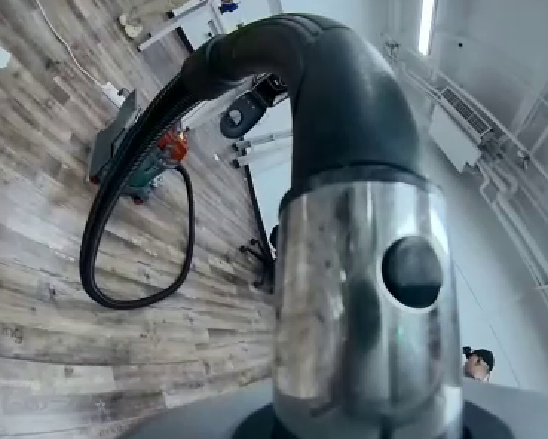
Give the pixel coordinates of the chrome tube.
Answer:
[355,312]

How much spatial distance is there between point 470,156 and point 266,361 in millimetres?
3186

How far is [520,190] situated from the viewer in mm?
1617

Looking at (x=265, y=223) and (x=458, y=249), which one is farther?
(x=265, y=223)

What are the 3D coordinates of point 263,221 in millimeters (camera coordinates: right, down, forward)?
(-151, 30, 3361)

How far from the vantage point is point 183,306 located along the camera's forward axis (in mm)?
1324

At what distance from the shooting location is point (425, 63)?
7.903 ft

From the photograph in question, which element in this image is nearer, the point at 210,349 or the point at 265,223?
the point at 210,349

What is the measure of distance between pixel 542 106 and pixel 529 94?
199mm

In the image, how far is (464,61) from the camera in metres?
2.052

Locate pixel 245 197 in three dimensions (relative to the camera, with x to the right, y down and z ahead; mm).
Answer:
(-412, -313, 3442)

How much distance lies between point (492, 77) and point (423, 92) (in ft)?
3.944

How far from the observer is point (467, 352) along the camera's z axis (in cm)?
108.4

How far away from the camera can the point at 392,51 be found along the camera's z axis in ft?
10.008

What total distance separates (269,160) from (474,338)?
389.7cm

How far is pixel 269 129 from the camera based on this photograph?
4.020 m

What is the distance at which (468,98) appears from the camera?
181.3cm

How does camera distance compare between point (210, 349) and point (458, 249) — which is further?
point (458, 249)
